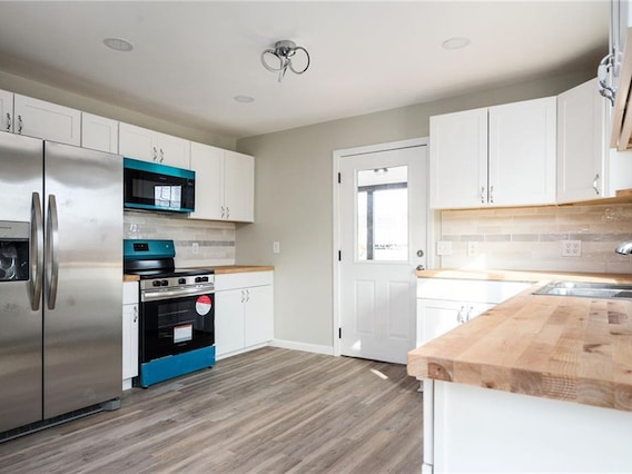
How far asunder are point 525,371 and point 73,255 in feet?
8.93

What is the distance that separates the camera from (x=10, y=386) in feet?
7.92

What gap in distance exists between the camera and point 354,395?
316 cm

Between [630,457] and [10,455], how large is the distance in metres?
2.76

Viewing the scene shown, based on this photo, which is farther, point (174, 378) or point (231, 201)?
point (231, 201)

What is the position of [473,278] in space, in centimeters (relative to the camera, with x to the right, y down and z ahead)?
(108, 28, 295)

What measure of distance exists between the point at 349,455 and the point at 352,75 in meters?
2.50

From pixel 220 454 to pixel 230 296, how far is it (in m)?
1.99

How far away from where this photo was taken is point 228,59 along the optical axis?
2.90 m

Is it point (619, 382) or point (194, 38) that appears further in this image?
point (194, 38)

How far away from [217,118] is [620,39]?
3.83m

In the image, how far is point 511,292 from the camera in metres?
2.84

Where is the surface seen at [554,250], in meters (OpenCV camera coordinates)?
(1.78, 0.10, 3.23)

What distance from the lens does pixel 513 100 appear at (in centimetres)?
340

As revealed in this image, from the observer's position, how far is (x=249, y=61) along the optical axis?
9.63 ft

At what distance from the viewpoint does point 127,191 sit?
135 inches

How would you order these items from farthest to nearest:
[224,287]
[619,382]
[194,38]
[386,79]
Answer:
[224,287], [386,79], [194,38], [619,382]

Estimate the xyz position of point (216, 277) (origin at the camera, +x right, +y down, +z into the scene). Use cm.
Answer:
(-91, 37, 397)

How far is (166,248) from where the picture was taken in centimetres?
397

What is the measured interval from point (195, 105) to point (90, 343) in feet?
7.06

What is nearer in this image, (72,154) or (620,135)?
(620,135)

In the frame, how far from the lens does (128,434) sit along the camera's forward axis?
2525 mm

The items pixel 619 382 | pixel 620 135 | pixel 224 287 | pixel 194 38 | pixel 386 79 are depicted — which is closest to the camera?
pixel 619 382
